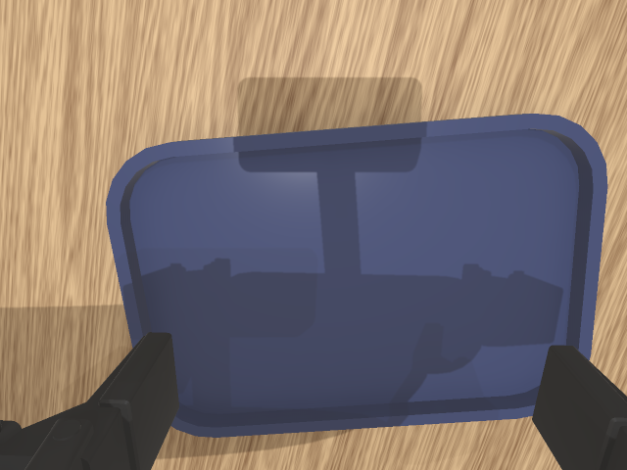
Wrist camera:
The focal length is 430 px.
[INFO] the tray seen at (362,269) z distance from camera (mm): 186
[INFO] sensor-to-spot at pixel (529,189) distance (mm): 177
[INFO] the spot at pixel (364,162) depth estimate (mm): 174
